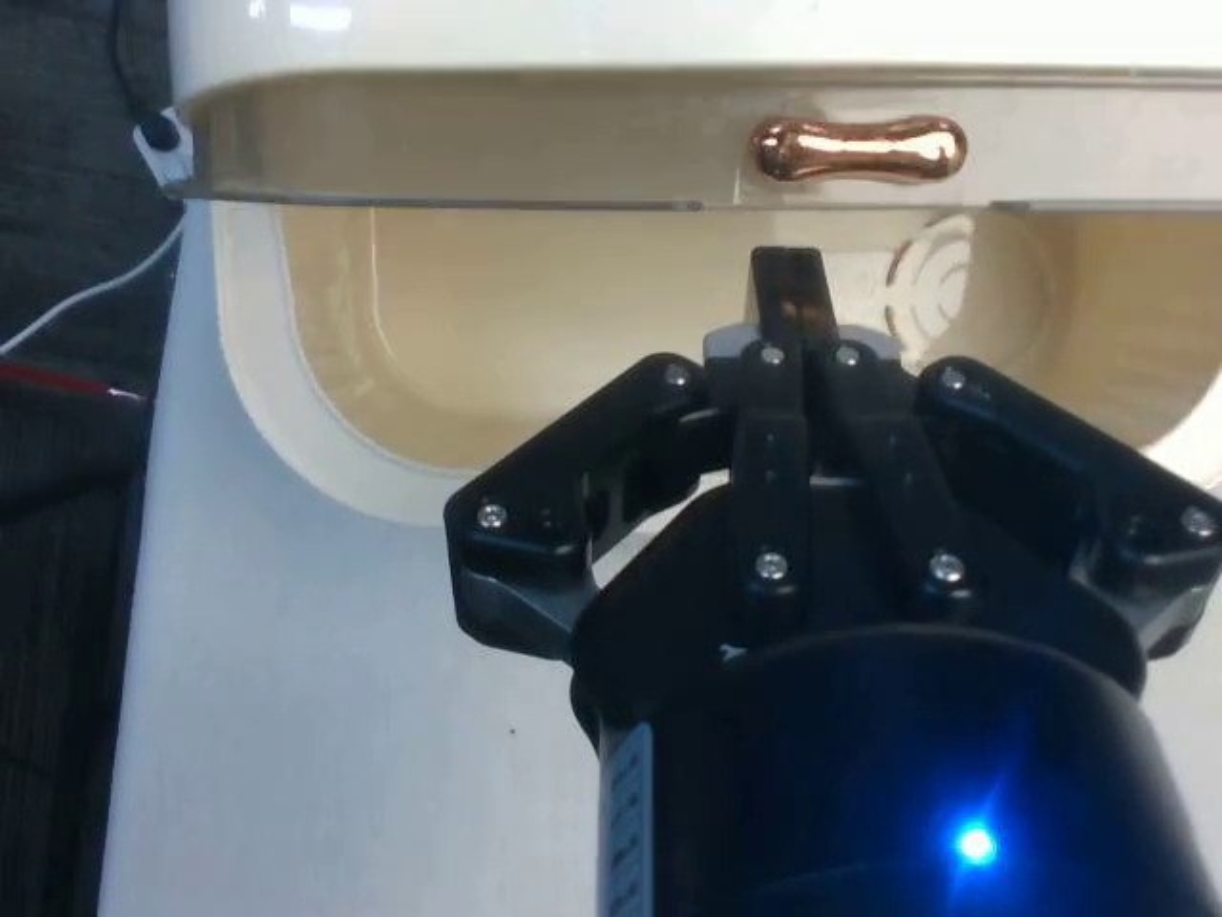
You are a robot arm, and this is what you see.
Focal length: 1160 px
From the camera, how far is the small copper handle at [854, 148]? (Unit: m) 0.25 m or so.
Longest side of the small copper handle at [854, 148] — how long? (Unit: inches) Probably 2 in.
